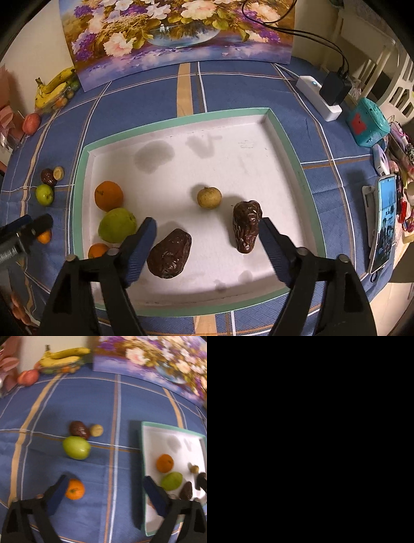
The depth at the small orange seen at column 97, row 250 is 134mm.
The range from the camera to the tan fruit seen at column 209, row 198 is 160mm.
Between the tray seen at column 181, row 120 and the green fruit seen at column 117, row 225, the lens is nearest to the green fruit.
In this photo, of the spot at column 304, row 85 and the spot at column 77, row 192, the more distant one is the spot at column 304, row 85.
From the lens, the spot at column 177, row 51 is about 284mm away.
The real-world distance between the tan fruit seen at column 209, row 198 and the small orange seen at column 97, row 250 is approximately 142mm.
The segment joining the tray seen at column 181, row 120 and the green fruit seen at column 117, row 225 has a length of 151mm.
